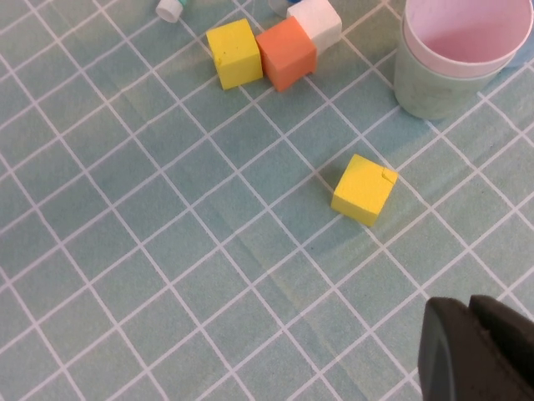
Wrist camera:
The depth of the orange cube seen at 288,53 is 39 centimetres.
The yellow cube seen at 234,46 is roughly 4 centimetres across.
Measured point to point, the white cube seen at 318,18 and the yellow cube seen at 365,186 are 15 centimetres apart.
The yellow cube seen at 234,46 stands 4 centimetres high.
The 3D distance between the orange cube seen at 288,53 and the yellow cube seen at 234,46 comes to 4 centimetres.
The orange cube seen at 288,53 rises 4 centimetres from the work surface.
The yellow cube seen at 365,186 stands 3 centimetres high.
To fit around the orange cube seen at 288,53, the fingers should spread 4 centimetres.
